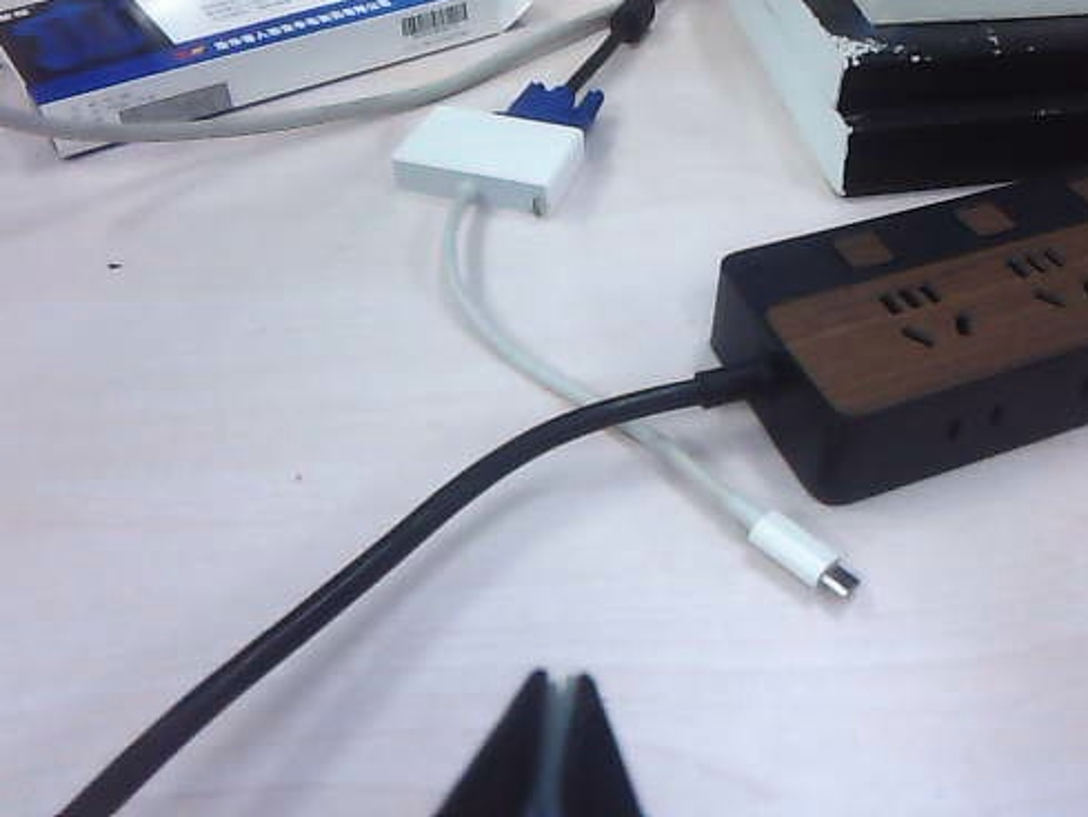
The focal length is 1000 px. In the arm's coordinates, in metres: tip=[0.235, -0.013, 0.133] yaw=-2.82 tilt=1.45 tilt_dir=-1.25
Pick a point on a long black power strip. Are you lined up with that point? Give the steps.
Long black power strip: pixel (1042, 309)
Spot straight below the gripper: below the image
Error right in the image ≈ 0.109 m
Error up in the image ≈ 0.161 m
Image right, in the arm's axes = (cos(yaw), sin(yaw)) = (cos(-2.82), sin(-2.82)) = (-0.949, -0.316)
Image up, in the arm's axes = (-sin(yaw), cos(yaw)) = (0.316, -0.949)
Move = error right · image right + error up · image up = 0.109 · (-0.949, -0.316) + 0.161 · (0.316, -0.949) = (-0.053, -0.187) m
Target = tip + move = (0.235, -0.013) + (-0.053, -0.187) = (0.182, -0.200) m
Length of the move = √((-0.053)² + (-0.187)²) = 0.194 m
Lined up (within 0.02 m)? 0.194 ≥ 0.02, so no
